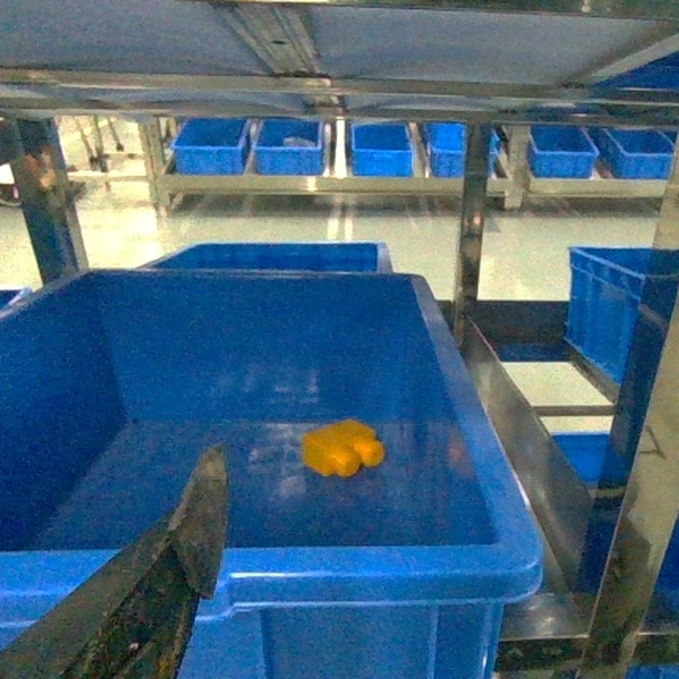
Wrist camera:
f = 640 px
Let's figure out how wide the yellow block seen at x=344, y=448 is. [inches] 3.0 inches
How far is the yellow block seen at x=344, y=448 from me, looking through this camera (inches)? 23.9 inches
